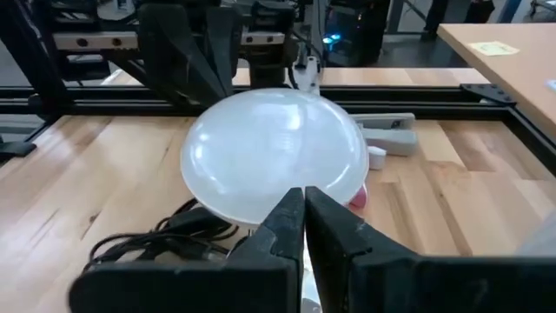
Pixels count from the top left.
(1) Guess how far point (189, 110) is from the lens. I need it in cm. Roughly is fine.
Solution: 44 cm
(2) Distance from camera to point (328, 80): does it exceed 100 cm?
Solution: No
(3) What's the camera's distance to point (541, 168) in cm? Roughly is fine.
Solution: 34 cm
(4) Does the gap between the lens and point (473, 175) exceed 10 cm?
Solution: Yes
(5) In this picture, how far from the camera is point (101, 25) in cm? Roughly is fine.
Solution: 19 cm
